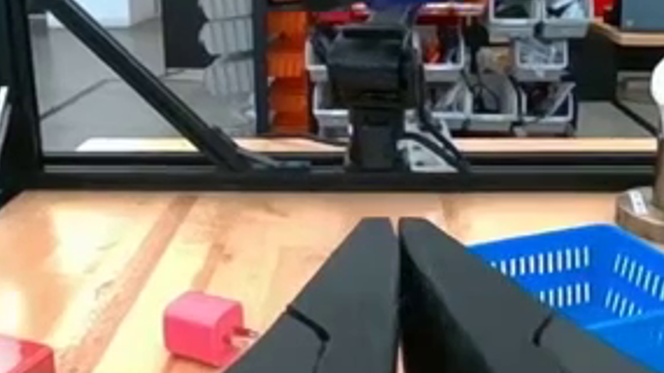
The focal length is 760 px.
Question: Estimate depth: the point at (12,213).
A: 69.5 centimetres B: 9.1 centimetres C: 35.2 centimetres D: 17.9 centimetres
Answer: A

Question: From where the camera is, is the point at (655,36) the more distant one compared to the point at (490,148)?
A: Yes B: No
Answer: A

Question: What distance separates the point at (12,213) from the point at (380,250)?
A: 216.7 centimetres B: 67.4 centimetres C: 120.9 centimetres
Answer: B

